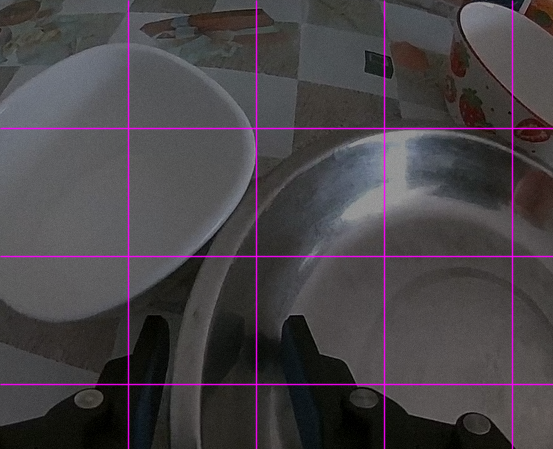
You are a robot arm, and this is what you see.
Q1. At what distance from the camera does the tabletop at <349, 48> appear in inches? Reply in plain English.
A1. It's 9.7 inches away.

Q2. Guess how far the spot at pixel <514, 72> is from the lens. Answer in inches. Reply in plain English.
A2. The camera is 8.8 inches from the spot at pixel <514, 72>.

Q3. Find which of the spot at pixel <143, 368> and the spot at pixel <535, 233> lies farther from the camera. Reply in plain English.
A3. Looks like the spot at pixel <535, 233>.

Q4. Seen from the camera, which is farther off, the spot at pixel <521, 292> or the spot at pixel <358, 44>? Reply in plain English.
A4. The spot at pixel <358, 44> is the farther one.

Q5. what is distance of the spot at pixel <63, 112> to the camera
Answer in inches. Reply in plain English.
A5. About 5.9 inches.

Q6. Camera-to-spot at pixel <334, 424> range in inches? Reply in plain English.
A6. I'd estimate 3.0 inches.

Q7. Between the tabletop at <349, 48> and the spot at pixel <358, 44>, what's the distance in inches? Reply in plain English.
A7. approx 0.4 inches

